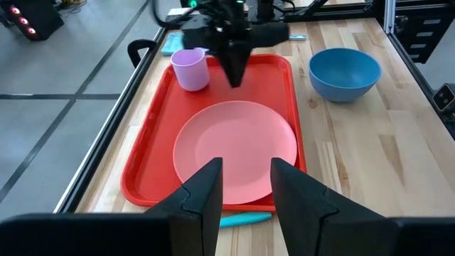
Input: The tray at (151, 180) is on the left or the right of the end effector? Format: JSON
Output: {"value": "left"}
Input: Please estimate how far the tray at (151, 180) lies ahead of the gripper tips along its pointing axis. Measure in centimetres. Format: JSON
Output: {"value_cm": 29.8}
